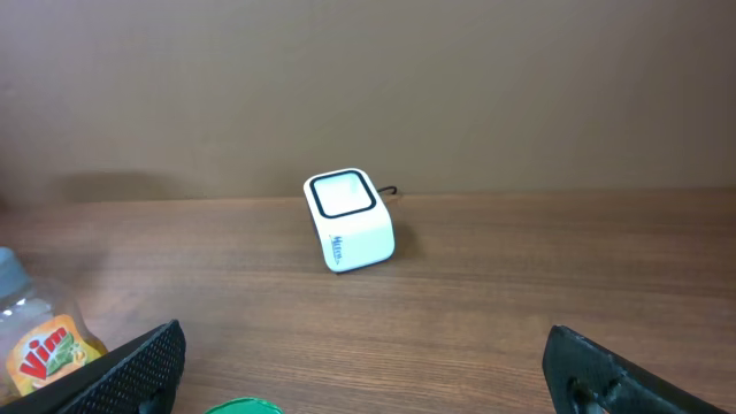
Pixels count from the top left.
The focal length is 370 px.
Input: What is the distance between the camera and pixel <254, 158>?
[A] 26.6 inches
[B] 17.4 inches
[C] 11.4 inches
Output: A
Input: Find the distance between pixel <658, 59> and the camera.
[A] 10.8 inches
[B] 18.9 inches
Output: B
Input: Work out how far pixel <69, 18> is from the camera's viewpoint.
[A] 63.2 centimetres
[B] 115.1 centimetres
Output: A
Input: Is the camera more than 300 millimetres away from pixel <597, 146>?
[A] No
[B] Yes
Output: B
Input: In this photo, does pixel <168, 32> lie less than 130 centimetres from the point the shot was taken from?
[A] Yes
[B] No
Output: A
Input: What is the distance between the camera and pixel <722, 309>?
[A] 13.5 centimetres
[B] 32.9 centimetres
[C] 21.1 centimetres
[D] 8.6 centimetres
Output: B
